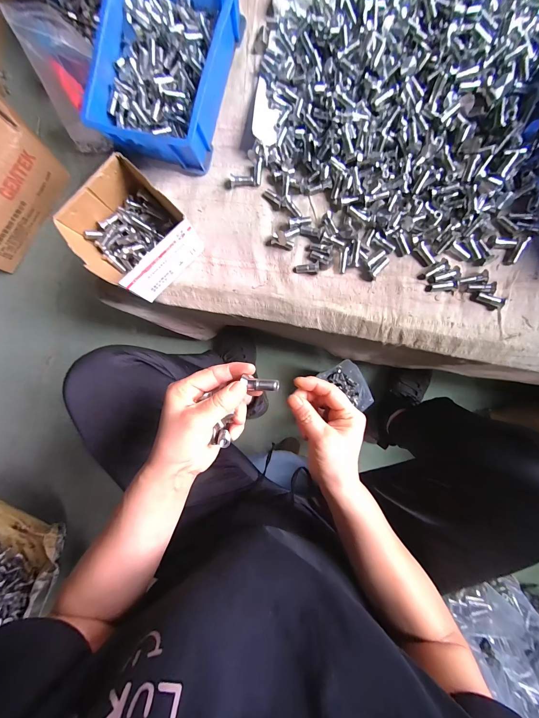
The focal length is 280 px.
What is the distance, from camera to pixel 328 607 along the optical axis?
0.698ft

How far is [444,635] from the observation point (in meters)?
0.26

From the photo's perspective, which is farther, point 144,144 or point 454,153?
point 144,144

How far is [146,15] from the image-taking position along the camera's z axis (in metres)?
0.44

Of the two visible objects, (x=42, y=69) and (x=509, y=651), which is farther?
(x=42, y=69)

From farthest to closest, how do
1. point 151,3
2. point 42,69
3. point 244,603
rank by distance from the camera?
point 42,69, point 151,3, point 244,603

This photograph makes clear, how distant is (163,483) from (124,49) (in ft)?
2.01

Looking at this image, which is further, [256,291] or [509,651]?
[509,651]

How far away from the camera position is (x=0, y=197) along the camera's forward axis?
754 millimetres

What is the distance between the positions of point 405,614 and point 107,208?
0.65 meters

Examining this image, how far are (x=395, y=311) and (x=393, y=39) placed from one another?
38.9cm

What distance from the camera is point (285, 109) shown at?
468mm

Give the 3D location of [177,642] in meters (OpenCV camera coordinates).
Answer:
(-0.058, 0.180, 0.175)

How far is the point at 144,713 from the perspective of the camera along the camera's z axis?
14.7cm

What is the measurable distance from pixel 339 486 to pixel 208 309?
336 mm

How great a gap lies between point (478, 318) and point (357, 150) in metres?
0.30

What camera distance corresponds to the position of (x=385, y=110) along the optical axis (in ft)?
1.36

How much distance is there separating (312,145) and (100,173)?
1.007 feet

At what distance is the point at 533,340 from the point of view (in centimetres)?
39.7

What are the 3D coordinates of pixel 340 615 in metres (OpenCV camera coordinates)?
(0.054, 0.193, 0.205)

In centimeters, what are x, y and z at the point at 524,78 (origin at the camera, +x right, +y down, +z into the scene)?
(33.8, -36.9, 38.1)

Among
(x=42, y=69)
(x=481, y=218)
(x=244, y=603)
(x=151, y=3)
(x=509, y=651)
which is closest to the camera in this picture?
(x=244, y=603)

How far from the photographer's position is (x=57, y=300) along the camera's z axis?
2.824 feet
